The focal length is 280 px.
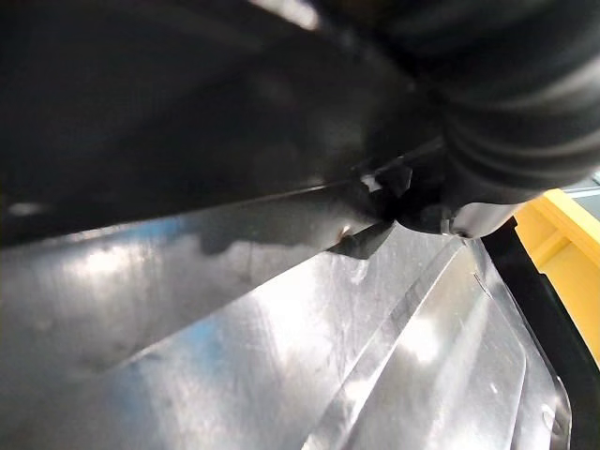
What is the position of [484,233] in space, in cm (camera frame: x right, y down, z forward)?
(4.4, 0.0, 7.1)

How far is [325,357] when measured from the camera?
7.1 centimetres

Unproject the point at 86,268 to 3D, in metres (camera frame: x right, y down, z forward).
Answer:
(-0.034, 0.005, 0.044)

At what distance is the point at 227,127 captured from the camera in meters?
0.047

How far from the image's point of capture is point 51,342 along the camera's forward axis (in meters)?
0.039

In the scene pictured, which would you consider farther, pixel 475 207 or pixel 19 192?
pixel 475 207

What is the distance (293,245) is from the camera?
0.072 metres

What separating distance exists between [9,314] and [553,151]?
78mm

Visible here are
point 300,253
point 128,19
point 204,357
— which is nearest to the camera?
point 128,19

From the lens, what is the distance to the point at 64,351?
0.131 feet

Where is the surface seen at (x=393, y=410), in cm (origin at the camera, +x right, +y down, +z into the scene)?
(2.5, 5.1, 8.3)

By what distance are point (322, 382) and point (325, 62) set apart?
0.066 meters

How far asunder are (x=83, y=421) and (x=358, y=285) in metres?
0.071

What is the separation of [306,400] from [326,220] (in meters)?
0.045

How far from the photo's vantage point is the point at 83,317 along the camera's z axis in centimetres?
4.2

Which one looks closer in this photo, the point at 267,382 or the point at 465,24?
the point at 465,24

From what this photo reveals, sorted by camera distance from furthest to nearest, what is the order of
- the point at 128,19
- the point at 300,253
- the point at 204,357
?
the point at 300,253 > the point at 204,357 > the point at 128,19

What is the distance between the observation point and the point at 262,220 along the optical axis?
67mm

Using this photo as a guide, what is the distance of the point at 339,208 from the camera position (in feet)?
0.282

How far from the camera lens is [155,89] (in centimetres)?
3.8

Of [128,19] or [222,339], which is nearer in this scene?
[128,19]
